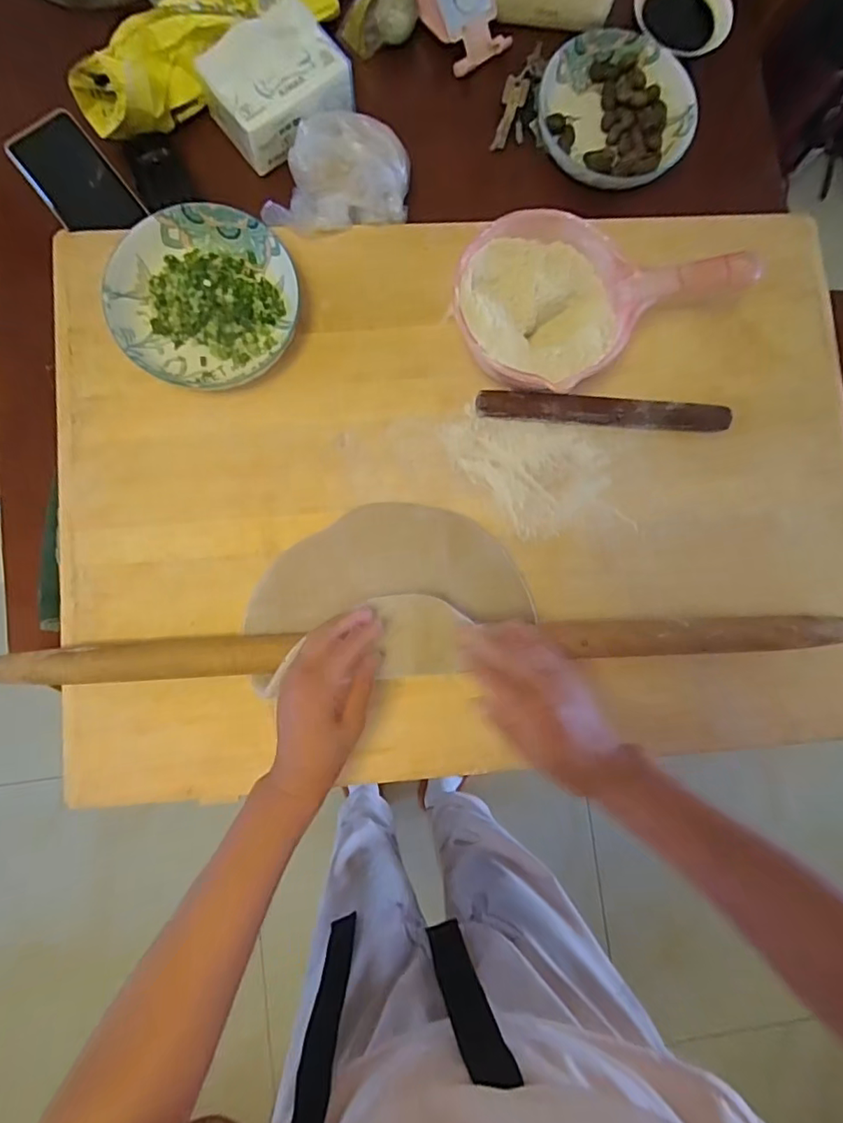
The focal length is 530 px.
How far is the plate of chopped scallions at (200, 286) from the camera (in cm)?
51.4
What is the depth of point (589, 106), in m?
0.58
